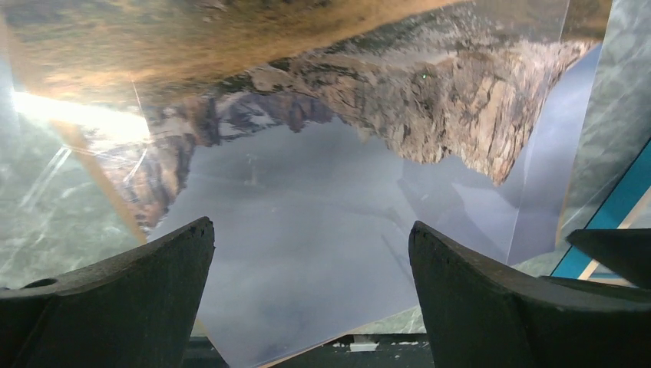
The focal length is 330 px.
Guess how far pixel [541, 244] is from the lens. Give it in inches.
11.9 inches
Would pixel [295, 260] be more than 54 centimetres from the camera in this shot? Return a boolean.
False
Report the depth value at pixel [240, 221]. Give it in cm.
19.9 centimetres
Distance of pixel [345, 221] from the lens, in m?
0.221 metres
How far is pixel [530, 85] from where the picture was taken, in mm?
211 millimetres
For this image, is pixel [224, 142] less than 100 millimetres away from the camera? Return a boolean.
False
